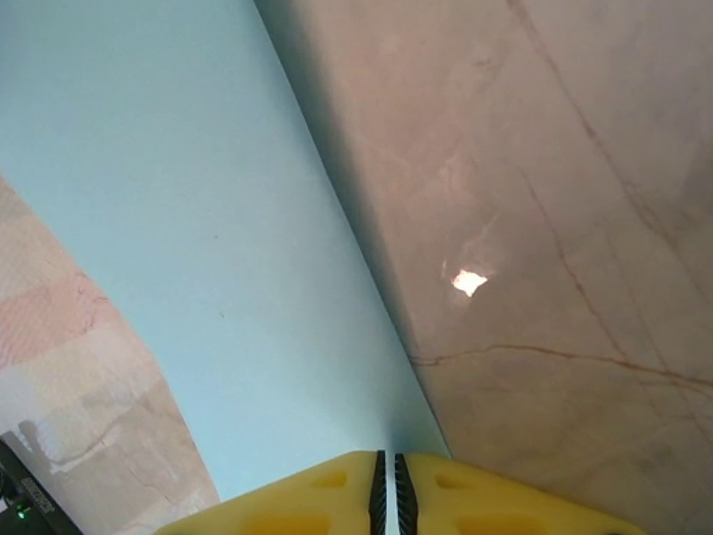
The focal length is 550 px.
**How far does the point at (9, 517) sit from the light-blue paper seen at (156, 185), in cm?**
41.5

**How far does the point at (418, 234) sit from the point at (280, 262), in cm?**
3.0

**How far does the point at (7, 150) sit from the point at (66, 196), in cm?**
3.1

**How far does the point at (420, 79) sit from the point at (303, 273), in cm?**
3.9

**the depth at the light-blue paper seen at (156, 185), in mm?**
111

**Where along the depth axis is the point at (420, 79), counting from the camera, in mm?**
61

